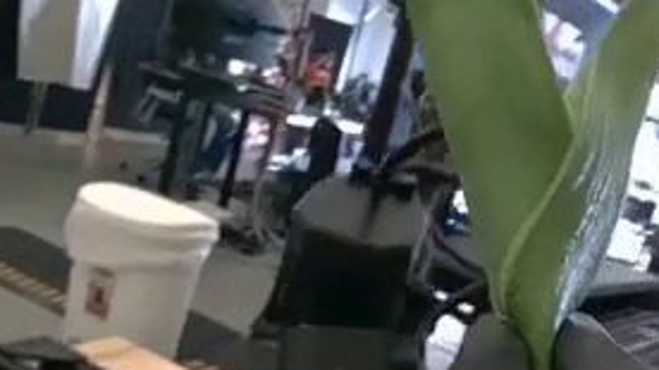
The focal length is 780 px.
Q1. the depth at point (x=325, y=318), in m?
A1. 0.363 m.

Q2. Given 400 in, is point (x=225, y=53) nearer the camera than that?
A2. yes

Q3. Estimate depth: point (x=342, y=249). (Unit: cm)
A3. 34.7 cm, roughly.

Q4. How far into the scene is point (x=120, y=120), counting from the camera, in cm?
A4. Depth: 598.4 cm.

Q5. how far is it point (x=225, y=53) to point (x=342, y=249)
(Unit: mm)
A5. ~4418 mm

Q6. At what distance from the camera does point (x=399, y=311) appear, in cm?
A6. About 36.6 cm.

